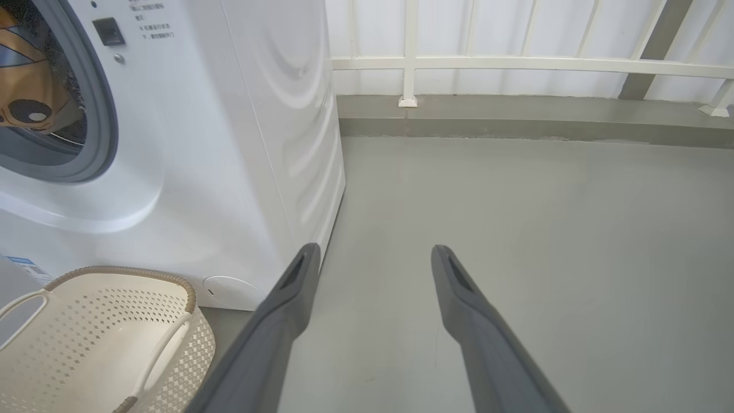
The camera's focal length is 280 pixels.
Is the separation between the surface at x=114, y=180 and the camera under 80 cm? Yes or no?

yes

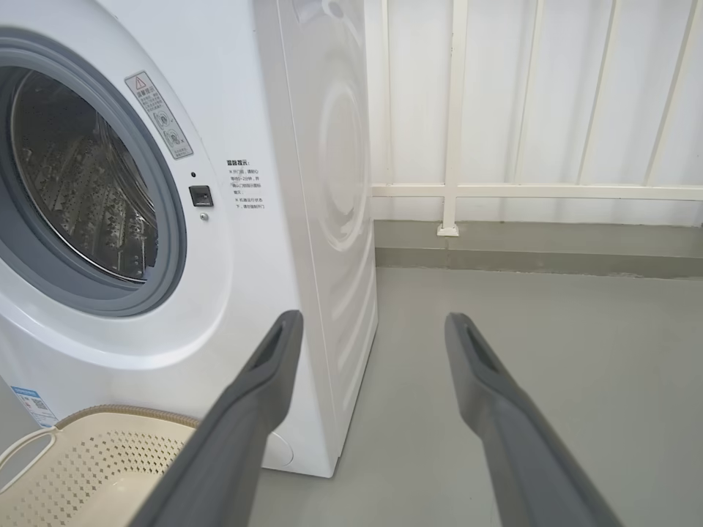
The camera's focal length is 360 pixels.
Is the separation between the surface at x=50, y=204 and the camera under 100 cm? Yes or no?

yes

